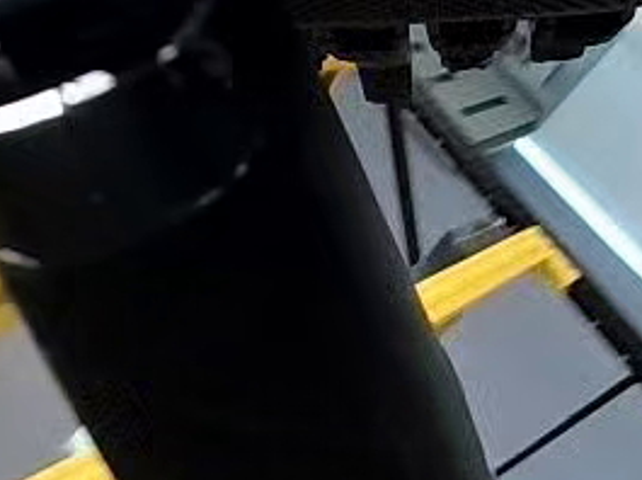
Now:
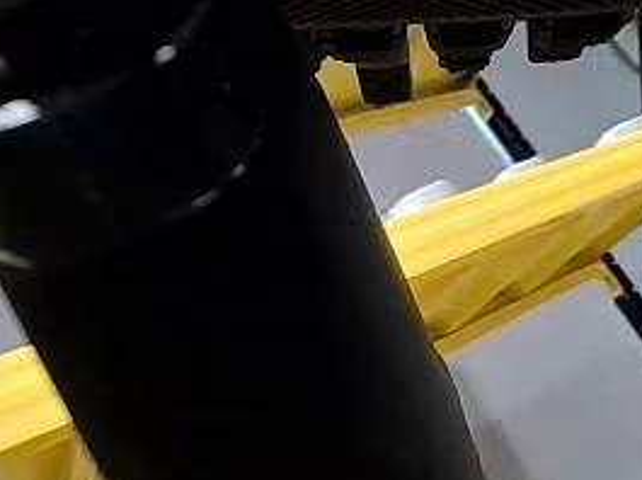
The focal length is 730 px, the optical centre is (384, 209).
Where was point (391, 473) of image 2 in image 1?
on the gripper
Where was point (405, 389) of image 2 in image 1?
on the gripper
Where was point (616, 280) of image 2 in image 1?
hidden
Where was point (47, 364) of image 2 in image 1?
on the gripper
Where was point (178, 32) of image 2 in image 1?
on the gripper
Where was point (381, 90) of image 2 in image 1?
on the gripper
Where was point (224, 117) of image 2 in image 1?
on the gripper
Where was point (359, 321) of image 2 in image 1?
on the gripper
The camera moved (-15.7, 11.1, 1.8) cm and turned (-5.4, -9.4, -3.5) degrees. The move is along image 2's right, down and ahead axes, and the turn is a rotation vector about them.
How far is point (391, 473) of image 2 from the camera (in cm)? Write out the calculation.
Same point in image 1: it moves with the camera, so can't triangulate
Depth by eye ≈ 7.3 cm
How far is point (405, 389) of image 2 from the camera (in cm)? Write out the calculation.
Same point in image 1: it moves with the camera, so can't triangulate
Depth by eye ≈ 7.2 cm
